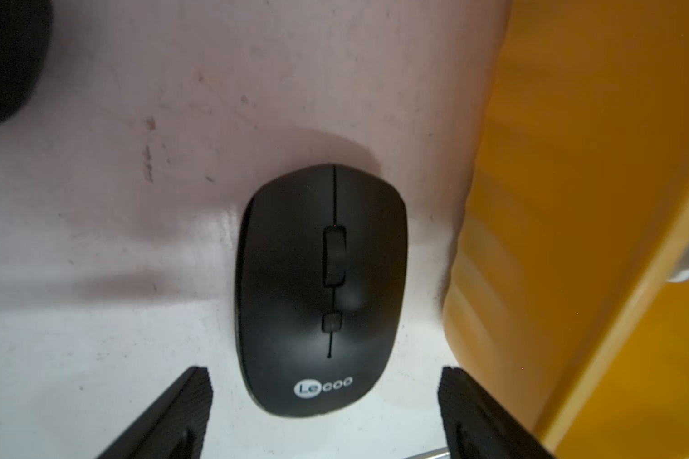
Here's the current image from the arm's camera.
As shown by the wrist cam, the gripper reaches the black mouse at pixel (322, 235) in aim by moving up.
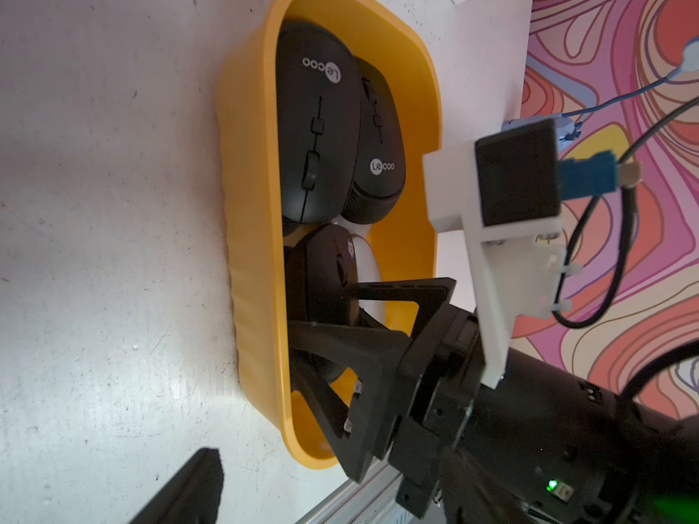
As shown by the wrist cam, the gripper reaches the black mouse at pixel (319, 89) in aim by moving up.
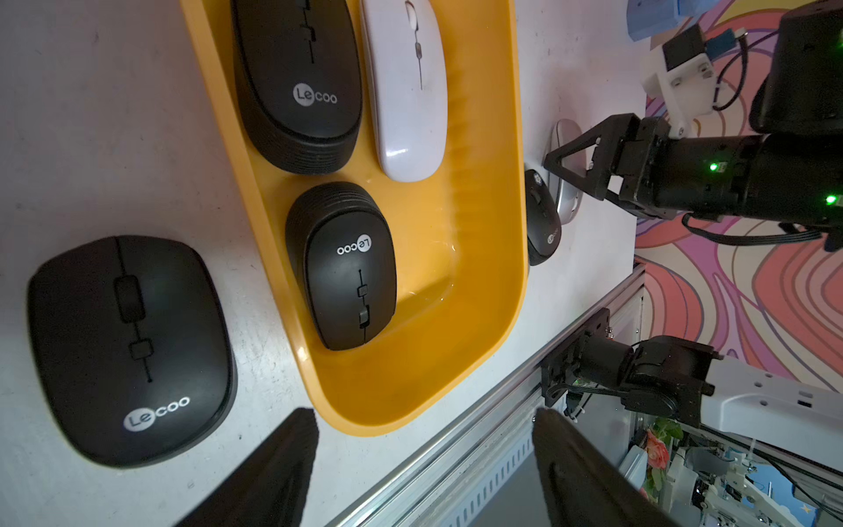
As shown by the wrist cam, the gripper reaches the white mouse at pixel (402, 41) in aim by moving up.
